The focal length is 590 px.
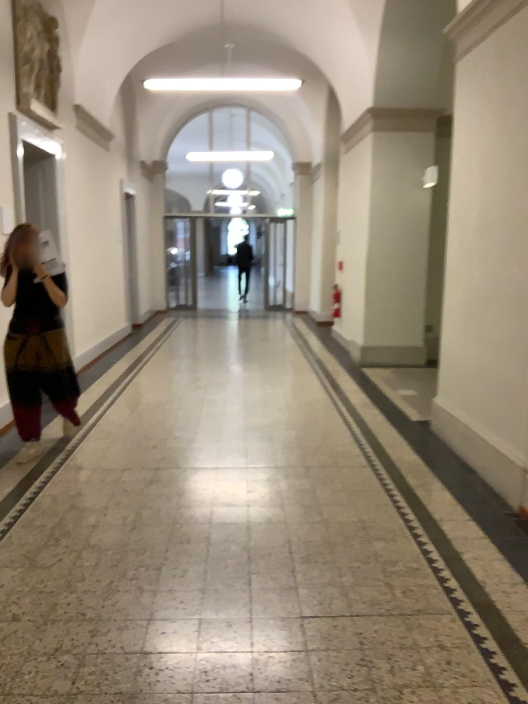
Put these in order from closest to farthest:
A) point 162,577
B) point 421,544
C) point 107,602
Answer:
point 107,602 < point 162,577 < point 421,544

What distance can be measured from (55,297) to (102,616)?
242cm

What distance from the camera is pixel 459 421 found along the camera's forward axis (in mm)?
4191

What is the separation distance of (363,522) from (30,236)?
279cm

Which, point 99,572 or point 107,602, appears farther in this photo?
point 99,572

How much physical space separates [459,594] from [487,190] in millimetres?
2476

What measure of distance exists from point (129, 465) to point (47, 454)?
621 millimetres

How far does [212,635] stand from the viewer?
2.21m

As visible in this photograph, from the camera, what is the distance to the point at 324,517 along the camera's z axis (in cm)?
319

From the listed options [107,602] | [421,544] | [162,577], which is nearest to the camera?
[107,602]

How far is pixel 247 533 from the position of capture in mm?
2996

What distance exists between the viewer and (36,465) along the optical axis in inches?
153

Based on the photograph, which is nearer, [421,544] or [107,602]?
[107,602]

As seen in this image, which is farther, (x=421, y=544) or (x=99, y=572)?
(x=421, y=544)

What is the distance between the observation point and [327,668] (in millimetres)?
2049

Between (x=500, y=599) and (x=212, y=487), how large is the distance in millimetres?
1726

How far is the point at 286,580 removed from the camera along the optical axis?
8.48 feet

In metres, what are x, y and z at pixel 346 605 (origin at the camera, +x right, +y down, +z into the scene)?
(0.33, 1.04, 2.41)

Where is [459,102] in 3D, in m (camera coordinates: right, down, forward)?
(1.36, -1.74, 4.15)

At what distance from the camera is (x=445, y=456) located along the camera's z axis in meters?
4.07

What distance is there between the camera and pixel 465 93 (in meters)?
4.09

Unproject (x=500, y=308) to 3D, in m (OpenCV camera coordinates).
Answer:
(1.40, -0.25, 3.53)

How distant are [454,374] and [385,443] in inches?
28.3
